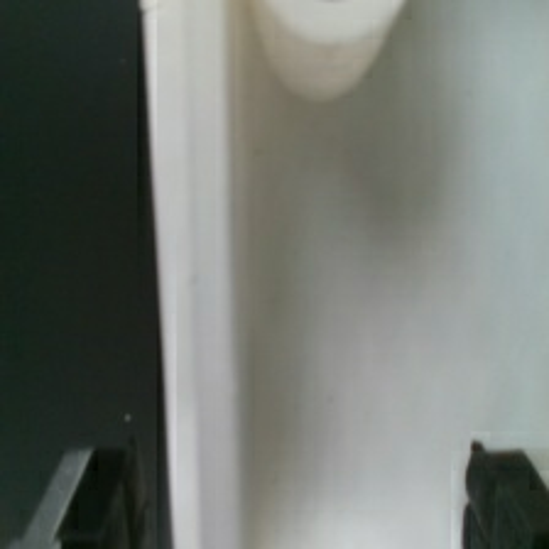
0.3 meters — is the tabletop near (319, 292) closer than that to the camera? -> yes
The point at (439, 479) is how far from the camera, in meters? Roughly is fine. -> 0.11 meters
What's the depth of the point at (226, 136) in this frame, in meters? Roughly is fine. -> 0.10 meters
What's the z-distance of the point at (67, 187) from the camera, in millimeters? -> 136 millimeters
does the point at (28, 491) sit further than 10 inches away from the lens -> no
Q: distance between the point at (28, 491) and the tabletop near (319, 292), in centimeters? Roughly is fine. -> 12 centimeters
